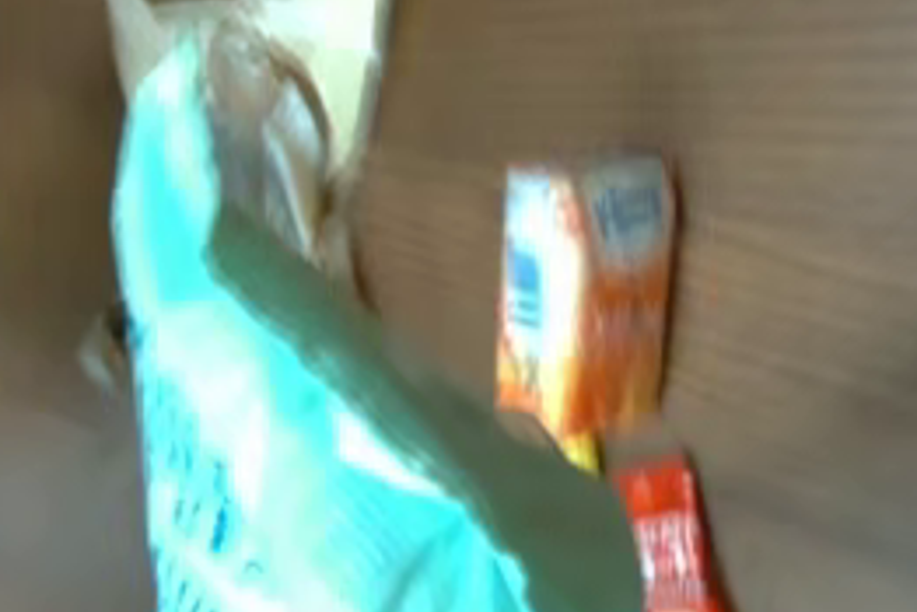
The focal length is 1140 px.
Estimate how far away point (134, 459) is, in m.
0.541
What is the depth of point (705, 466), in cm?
34.3
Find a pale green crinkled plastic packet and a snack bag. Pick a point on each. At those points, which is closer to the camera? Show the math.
Pale green crinkled plastic packet: at (397, 564), depth ≈ 8.6 cm
Snack bag: at (589, 215), depth ≈ 30.1 cm
Depths: 8.6 < 30.1
Closer: pale green crinkled plastic packet
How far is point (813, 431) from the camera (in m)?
0.318
